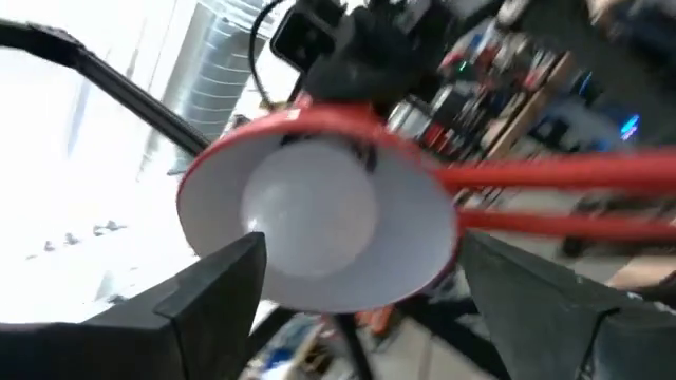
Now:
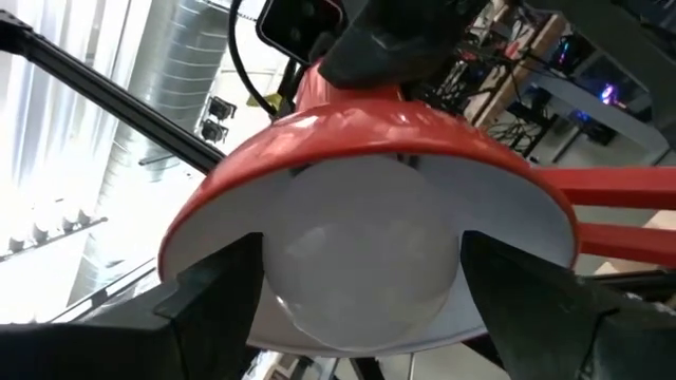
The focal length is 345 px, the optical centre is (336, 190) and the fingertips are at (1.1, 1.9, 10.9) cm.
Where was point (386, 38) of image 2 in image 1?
[359, 66]
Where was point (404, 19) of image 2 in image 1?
[377, 53]
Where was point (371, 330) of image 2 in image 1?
[309, 263]
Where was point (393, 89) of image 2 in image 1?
[365, 102]
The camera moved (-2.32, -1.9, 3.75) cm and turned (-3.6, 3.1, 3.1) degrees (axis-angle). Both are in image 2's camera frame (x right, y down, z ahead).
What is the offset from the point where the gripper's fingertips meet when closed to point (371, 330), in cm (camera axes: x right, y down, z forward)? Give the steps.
Match in image 1: (309, 263)
Lens distortion: small
Without the rotation = (309, 263) rotated by (3.6, -3.1, -3.1) degrees = (294, 243)
Shift in y = 243 - 330 = -87 px
Pixels from centre = 243 - 190 = 53 px
Depth = (focal length · move down - pixels from centre · move ahead) / shift = (345 · (-1.9) - 53 · 3.75) / (-87) = (-655.5 - 198.75) / (-87) = -854.25 / (-87) = 9.8 cm
Right of the camera = (x - centre x) · depth / focal length = (371 - 336) · 9.8 / 345 = 1.0 cm
Down from the camera = (y - centre y) · depth / focal length = (330 - 190) · 9.8 / 345 = 4.0 cm
Offset = (right, down, depth) - fingertips = (1.0, 4.0, 9.8) - (1.1, 1.9, 10.9) = (-0.1, 2.1, -1.1) cm
Is that point where the fingertips would close? maybe
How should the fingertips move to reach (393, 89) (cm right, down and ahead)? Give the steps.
Match in image 1: (365, 102)
Lens distortion: small
Without the rotation = (365, 102) rotated by (3.6, -3.1, -3.1) degrees = (341, 78)
Shift in x = 341 - 393 = -52 px
Pixels from centre = 341 - 336 = 5 px
Depth = (focal length · move right - pixels from centre · move ahead) / shift = (345 · (-2.32) - 5 · 3.75) / (-52) = (-800.4 - 18.75) / (-52) = -819.15 / (-52) = 15.8 cm
Right of the camera = (x - centre x) · depth / focal length = (393 - 336) · 15.8 / 345 = 2.6 cm
Down from the camera = (y - centre y) · depth / focal length = (89 - 190) · 15.8 / 345 = -4.6 cm
Offset = (right, down, depth) - fingertips = (2.6, -4.6, 15.8) - (1.1, 1.9, 10.9) = (1.5, -6.5, 4.9) cm
Is that point where the fingertips would close? no
